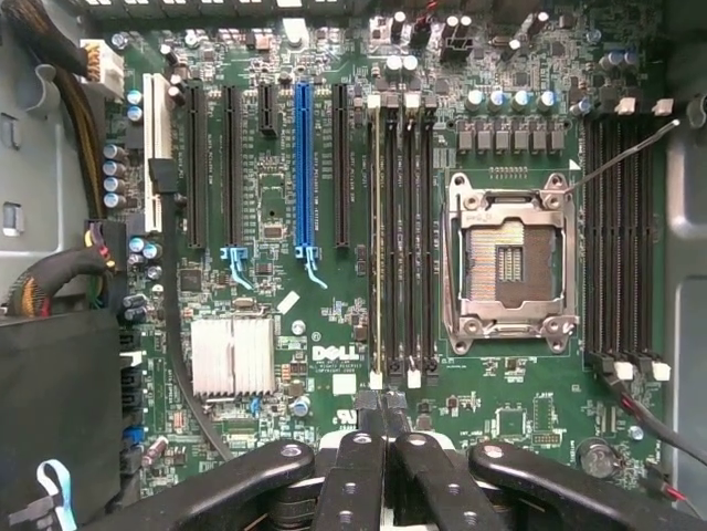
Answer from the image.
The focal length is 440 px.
camera depth of the surface at (646, 135): 9.8 inches.
range to the surface at (150, 418): 10.0 inches.
the surface at (646, 135) to the surface at (254, 393) straight line: 10.6 inches.
the surface at (254, 393) distance from lens: 9.7 inches.
the surface at (518, 420) camera range: 10.0 inches.
the surface at (341, 179) distance to camera: 9.6 inches.
direct distance the surface at (518, 420)–the surface at (341, 179): 6.8 inches.
